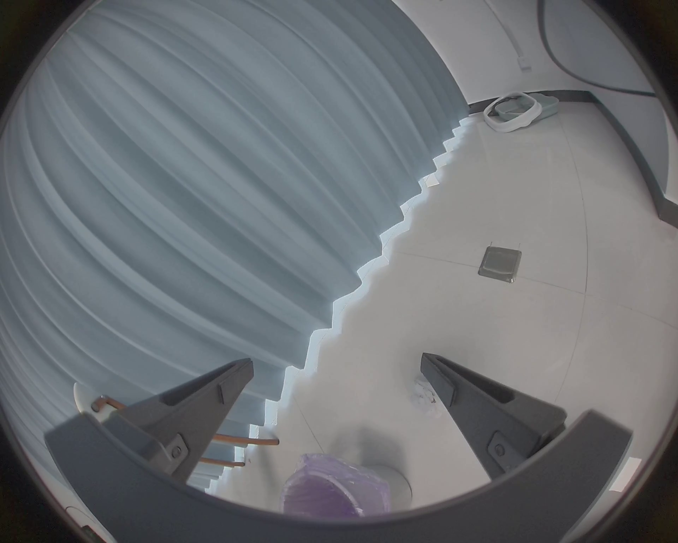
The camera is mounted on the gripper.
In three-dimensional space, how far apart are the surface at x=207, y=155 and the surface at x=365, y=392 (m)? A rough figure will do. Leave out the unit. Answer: 0.85
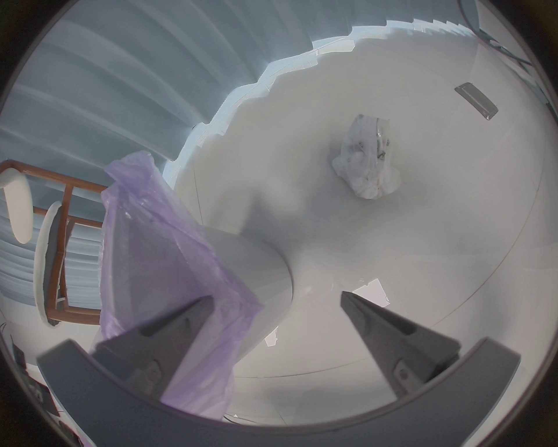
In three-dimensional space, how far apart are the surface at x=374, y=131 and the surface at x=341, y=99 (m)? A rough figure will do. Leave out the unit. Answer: 0.20
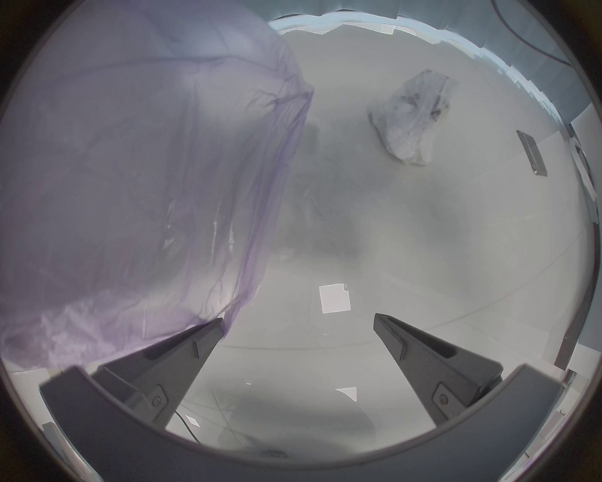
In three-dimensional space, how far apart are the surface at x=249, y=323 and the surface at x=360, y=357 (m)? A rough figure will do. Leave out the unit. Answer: 0.16
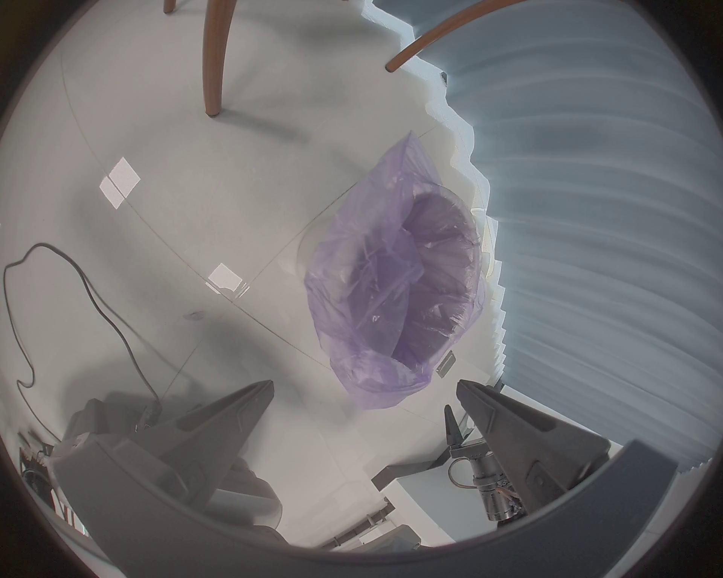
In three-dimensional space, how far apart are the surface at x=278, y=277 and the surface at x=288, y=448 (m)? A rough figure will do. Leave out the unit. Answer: 0.53
